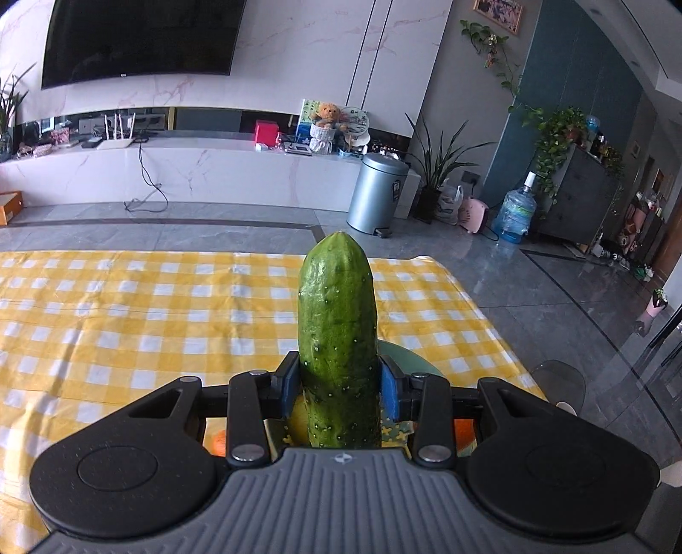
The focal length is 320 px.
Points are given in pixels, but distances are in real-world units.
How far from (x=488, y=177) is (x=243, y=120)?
1.87 meters

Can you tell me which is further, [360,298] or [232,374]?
[232,374]

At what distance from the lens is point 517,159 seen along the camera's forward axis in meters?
2.19

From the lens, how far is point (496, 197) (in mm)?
2380

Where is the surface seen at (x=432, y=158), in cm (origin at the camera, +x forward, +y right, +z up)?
(196.2, 60.4, 85.0)

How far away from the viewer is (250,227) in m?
1.47

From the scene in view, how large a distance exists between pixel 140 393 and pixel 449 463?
0.35m

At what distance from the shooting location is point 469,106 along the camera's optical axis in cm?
185.6

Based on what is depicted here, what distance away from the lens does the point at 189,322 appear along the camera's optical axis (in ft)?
1.31

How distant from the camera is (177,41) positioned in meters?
1.11

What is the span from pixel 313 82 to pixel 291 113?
0.741 feet

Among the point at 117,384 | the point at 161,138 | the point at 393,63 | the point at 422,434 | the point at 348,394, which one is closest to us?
the point at 422,434

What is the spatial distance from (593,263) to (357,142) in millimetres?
2879

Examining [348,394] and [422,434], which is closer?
[422,434]

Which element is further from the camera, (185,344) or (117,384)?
(185,344)

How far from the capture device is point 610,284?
231.7cm

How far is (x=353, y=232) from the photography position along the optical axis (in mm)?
1672

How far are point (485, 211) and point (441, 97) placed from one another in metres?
0.85

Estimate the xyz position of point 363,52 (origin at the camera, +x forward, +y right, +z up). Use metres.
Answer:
(1.494, 0.124, 1.360)

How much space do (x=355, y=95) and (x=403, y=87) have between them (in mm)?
320

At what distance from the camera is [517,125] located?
1.99m

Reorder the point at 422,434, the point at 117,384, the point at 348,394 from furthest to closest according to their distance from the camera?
the point at 117,384
the point at 348,394
the point at 422,434

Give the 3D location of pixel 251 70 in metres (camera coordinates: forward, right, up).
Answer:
(1.408, -0.499, 1.178)
